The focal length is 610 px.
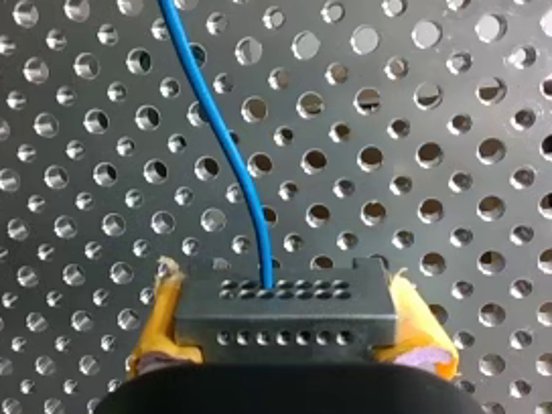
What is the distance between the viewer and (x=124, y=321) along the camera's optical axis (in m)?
0.250

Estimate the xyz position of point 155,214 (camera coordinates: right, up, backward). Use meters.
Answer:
(-0.046, -0.003, -0.234)

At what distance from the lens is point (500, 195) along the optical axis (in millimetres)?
213

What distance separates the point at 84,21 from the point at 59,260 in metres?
0.093

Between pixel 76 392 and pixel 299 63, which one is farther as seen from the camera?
pixel 76 392

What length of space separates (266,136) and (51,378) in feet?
0.462

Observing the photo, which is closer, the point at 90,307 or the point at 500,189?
the point at 500,189

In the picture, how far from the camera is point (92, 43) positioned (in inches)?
8.70

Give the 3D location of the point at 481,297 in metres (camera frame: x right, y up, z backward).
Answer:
(0.075, -0.033, -0.223)

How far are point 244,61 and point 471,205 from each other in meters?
0.095

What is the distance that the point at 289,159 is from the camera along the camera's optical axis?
0.726ft

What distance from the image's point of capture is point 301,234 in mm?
227

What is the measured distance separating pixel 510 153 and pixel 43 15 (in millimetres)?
171

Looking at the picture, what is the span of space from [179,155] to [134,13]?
0.171ft

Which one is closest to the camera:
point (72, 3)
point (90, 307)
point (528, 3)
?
point (528, 3)

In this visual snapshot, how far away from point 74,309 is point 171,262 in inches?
1.99

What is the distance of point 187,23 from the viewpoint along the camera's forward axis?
0.214 m

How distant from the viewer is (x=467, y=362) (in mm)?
230

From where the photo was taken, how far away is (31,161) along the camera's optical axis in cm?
23.6

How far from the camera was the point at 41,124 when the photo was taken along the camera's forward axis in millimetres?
234

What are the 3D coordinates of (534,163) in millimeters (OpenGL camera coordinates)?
(88, 15, -209)

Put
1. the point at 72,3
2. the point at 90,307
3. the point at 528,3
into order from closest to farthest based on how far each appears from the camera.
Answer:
the point at 528,3 < the point at 72,3 < the point at 90,307
